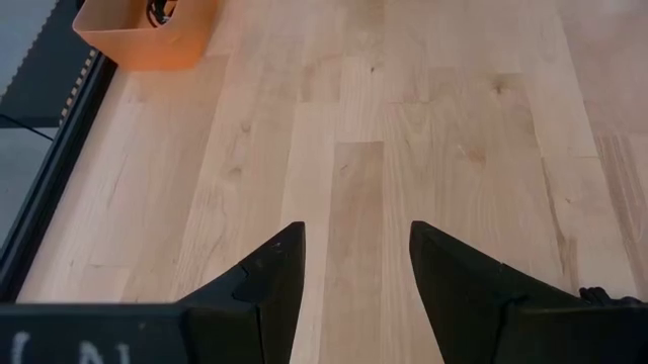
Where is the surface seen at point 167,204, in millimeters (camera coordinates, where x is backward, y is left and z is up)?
(-329, 161, -20)

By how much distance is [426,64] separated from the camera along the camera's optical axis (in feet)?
1.155

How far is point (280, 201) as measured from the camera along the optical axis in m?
0.312

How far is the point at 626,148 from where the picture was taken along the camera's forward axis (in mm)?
283

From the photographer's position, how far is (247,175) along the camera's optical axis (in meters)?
0.330

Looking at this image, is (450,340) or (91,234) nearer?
(450,340)

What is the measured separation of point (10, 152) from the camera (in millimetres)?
1507

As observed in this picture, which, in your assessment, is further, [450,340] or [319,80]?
[319,80]

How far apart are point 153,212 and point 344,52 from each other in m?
0.271

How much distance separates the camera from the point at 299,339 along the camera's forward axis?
10.24 inches

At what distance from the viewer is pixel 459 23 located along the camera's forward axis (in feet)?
1.208

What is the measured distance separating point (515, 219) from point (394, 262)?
0.354 ft

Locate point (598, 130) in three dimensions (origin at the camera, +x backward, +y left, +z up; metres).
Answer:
(-0.293, -0.246, 0.049)

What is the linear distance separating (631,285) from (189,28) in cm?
48.2

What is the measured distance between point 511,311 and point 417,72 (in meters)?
0.333

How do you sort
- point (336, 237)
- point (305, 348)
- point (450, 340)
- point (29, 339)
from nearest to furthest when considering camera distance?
1. point (29, 339)
2. point (450, 340)
3. point (305, 348)
4. point (336, 237)

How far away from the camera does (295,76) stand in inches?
14.67

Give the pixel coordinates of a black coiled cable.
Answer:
(159, 10)
